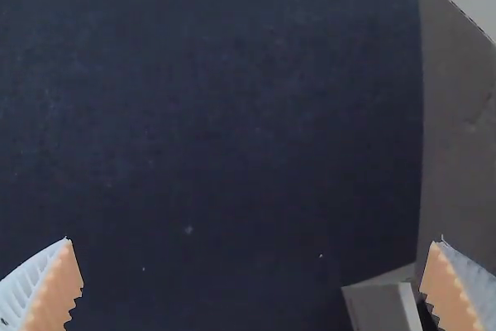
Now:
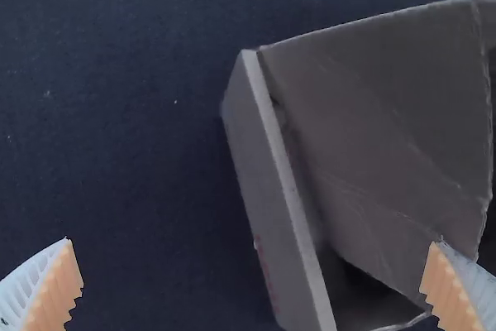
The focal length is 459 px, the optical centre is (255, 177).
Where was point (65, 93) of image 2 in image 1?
[209, 235]
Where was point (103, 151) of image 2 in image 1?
[248, 300]
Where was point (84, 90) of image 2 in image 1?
[229, 235]
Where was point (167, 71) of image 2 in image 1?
[314, 226]
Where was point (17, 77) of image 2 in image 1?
[152, 206]
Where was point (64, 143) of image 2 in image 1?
[206, 287]
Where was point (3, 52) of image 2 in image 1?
[133, 172]
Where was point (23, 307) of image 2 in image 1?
on the gripper
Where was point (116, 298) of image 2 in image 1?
out of view
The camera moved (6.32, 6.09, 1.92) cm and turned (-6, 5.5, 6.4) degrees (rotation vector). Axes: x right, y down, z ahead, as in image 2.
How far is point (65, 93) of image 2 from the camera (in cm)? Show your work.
Same point in image 1: (209, 235)
Lens distortion: too large to triangulate
Estimated depth ≈ 25.0 cm
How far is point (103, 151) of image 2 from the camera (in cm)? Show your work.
Same point in image 1: (248, 300)
Lens distortion: too large to triangulate
Estimated depth ≈ 24.7 cm
